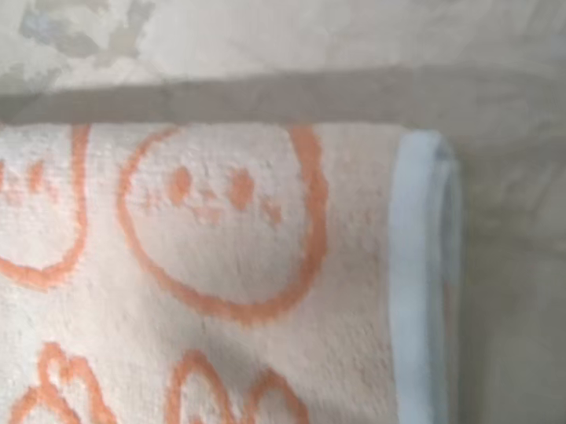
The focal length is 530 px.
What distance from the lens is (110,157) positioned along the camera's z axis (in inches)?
4.92

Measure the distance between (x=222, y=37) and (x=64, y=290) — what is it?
74 mm

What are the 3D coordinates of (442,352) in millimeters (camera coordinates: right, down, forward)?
(29, 24, 98)

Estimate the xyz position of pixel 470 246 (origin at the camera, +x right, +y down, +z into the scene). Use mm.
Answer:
(37, 6, 105)

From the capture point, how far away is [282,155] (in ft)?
0.342

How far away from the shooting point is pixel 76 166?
0.130 m

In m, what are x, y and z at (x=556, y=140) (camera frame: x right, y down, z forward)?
(0.050, -0.013, 0.096)

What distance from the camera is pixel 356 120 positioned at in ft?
0.372

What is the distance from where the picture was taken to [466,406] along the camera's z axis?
0.108 m

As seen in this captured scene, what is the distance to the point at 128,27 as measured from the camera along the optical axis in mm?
141

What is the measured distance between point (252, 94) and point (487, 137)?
0.054 meters

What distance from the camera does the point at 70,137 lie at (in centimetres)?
13.3

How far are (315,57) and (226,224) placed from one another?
40 mm

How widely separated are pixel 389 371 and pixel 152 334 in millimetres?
58

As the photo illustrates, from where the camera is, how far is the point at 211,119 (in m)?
0.131

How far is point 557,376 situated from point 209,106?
0.093 m

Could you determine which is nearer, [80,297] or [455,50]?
[455,50]

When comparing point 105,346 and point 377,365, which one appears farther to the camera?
point 105,346

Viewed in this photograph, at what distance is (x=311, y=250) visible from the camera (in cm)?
10.5

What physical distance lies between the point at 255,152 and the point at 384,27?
37 millimetres
